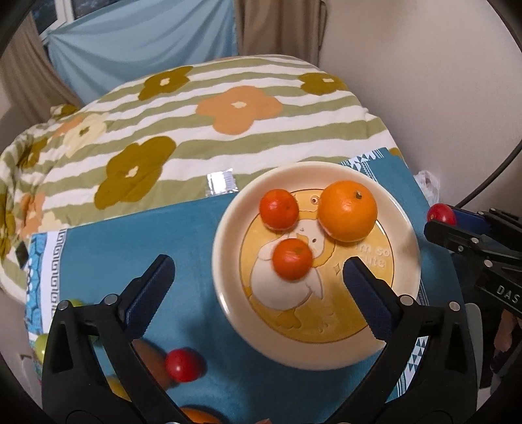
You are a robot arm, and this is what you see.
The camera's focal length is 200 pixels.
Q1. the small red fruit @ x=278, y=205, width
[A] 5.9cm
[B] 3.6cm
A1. [B]

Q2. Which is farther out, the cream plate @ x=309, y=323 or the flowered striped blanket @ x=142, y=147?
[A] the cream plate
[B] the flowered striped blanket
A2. [B]

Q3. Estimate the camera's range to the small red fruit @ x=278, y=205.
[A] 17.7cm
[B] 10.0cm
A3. [A]

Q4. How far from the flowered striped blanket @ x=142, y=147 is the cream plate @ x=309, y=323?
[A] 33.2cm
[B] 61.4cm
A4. [B]

